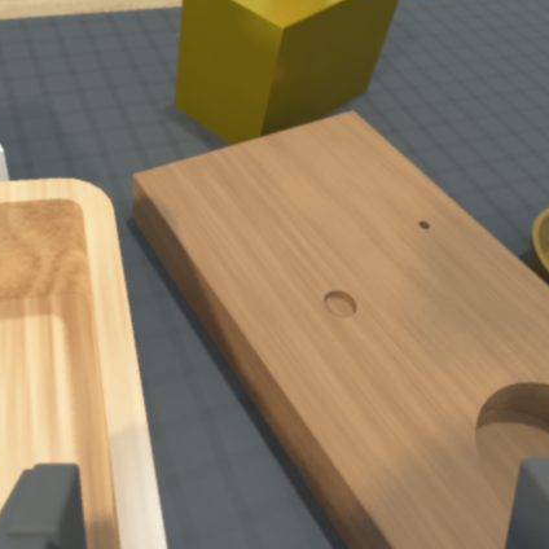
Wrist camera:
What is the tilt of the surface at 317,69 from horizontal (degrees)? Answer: 90
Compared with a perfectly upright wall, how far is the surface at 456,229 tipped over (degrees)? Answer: 90
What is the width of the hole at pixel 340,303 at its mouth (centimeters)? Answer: 1.1
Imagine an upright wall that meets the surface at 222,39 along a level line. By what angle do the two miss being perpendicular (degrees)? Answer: 90
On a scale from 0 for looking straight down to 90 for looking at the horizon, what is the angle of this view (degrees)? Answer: 40
